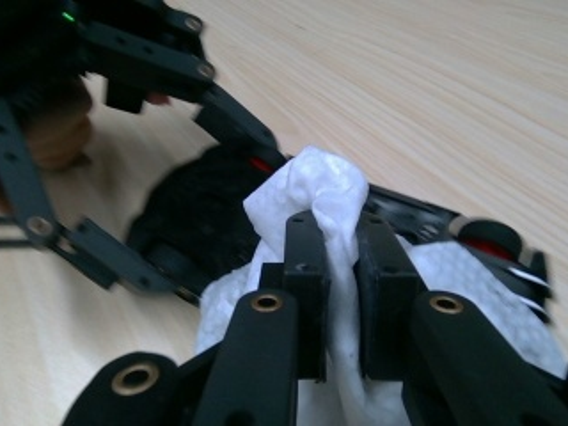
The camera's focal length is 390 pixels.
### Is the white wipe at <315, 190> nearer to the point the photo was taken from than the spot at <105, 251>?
yes

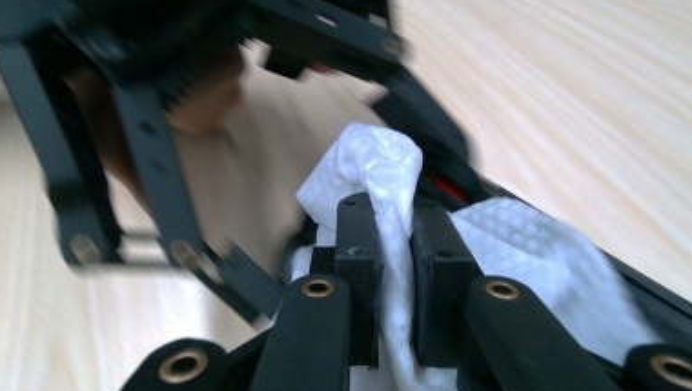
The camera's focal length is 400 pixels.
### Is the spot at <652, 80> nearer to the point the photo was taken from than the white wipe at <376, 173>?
no

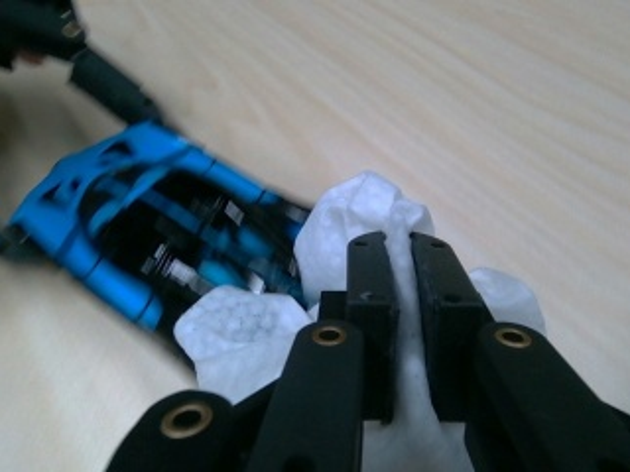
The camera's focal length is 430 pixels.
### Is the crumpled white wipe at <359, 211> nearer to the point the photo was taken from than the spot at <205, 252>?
yes

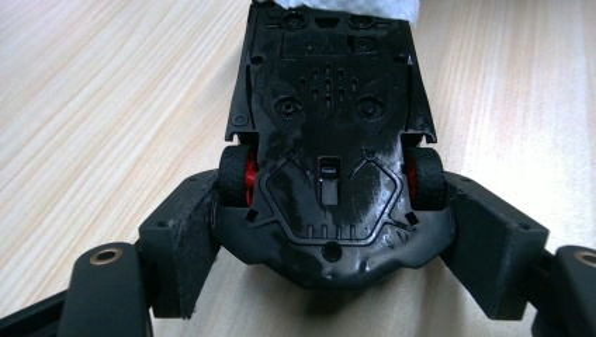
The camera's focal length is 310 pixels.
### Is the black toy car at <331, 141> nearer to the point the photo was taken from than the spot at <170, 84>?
yes

